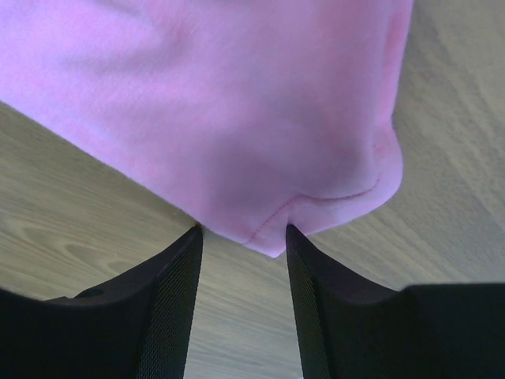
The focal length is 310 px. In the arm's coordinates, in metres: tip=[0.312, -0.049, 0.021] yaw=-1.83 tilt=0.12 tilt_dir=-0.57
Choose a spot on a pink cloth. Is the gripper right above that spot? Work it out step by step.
Pink cloth: at (246, 110)
Spot straight below the gripper: (243, 232)
Gap right in the image ≈ 0.003 m
Gap up in the image ≈ 0.065 m
Image right, in the arm's axes = (cos(yaw), sin(yaw)) = (cos(-1.83), sin(-1.83)) = (-0.256, -0.967)
Image up, in the arm's axes = (-sin(yaw), cos(yaw)) = (0.967, -0.256)
Move = gap right · image right + gap up · image up = 0.003 · (-0.256, -0.967) + 0.065 · (0.967, -0.256) = (0.062, -0.020) m
Goal = tip + move = (0.312, -0.049) + (0.062, -0.020) = (0.374, -0.069) m
Length of the move = √(0.062² + (-0.020)²) = 0.065 m
Lined up (within 0.02 m)? 0.065 ≥ 0.02, so no
